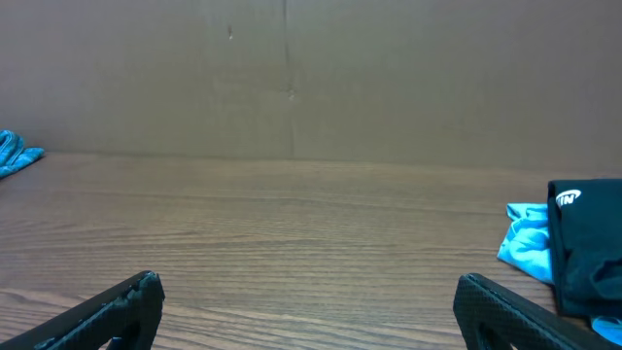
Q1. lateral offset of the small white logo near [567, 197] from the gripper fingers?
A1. right 0.286 m

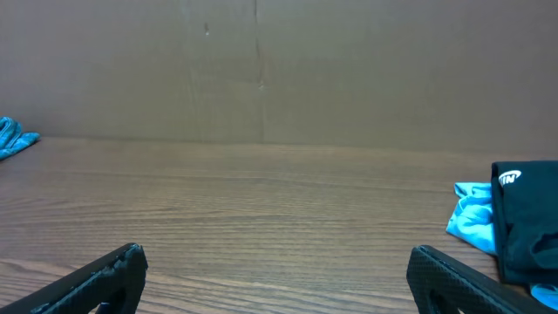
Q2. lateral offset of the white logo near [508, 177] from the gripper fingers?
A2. right 0.290 m

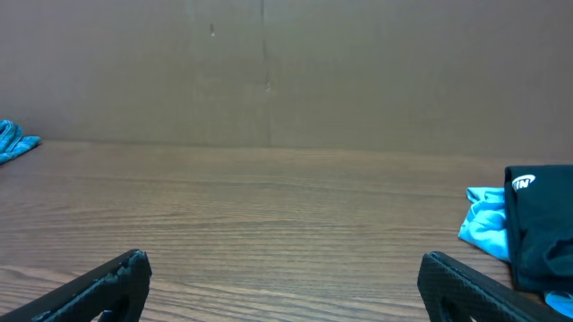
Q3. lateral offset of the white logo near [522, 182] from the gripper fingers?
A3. right 0.290 m

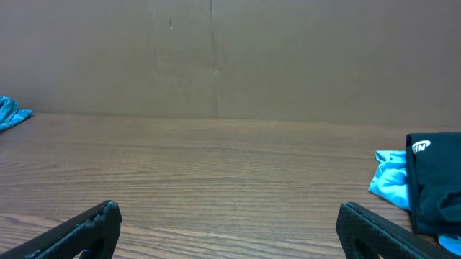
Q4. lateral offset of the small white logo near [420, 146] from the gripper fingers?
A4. right 0.286 m

